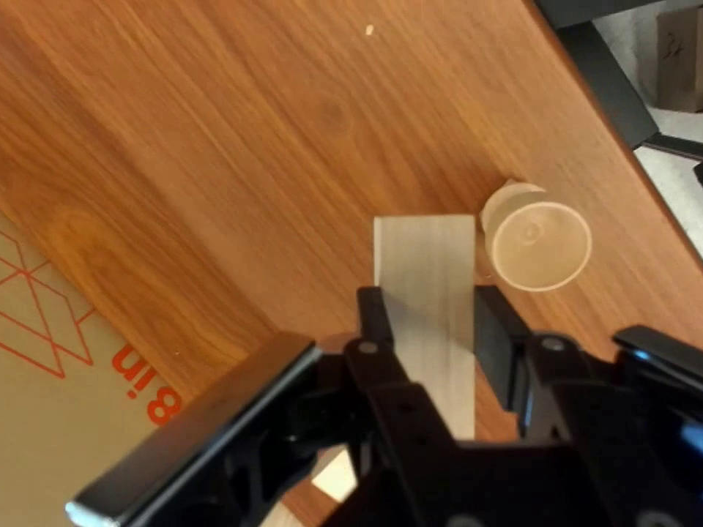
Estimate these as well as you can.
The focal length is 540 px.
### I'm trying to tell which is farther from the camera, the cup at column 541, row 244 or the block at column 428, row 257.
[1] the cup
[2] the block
[1] the cup

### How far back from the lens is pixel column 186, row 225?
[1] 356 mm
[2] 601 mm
[1] 356 mm

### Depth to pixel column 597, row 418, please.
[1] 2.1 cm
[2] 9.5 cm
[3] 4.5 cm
[2] 9.5 cm

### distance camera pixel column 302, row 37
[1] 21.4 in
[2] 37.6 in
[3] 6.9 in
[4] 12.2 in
[4] 12.2 in

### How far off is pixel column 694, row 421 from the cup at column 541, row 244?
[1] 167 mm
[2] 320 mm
[1] 167 mm

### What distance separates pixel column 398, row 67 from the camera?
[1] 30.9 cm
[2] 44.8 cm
[1] 30.9 cm

